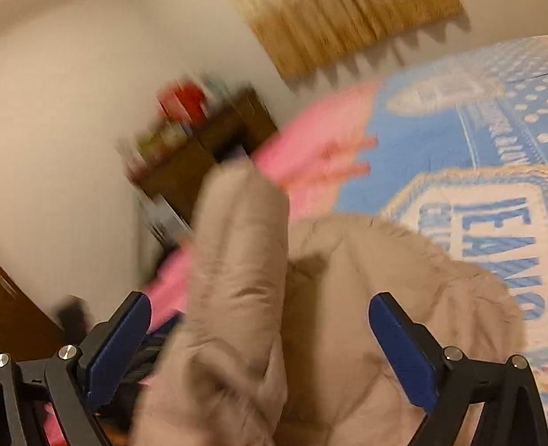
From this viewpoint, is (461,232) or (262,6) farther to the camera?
(262,6)

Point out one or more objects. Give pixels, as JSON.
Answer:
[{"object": "jacket", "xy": [256, 332]}, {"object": "blue dotted blanket", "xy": [500, 176]}]

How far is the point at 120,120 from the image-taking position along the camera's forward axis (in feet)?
6.00

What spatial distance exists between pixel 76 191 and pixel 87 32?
145.0cm

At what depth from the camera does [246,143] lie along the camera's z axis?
216.9 cm

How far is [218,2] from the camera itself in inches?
64.87

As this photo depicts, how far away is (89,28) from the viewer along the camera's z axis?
4.977 ft

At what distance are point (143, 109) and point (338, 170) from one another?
2.06m

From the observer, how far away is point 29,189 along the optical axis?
1283 mm

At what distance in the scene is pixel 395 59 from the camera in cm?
146.3

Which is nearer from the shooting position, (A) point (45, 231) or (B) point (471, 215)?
(B) point (471, 215)

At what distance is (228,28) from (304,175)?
77.05 inches

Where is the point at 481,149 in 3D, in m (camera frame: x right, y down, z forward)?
(0.347, -0.117, 0.345)

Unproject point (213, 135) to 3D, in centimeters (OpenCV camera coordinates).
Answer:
(-43.0, -62.1, 185.6)

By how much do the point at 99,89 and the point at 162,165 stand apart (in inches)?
39.20

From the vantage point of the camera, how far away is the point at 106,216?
1.74 metres

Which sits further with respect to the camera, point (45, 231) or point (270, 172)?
point (45, 231)

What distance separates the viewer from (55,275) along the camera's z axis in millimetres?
1401
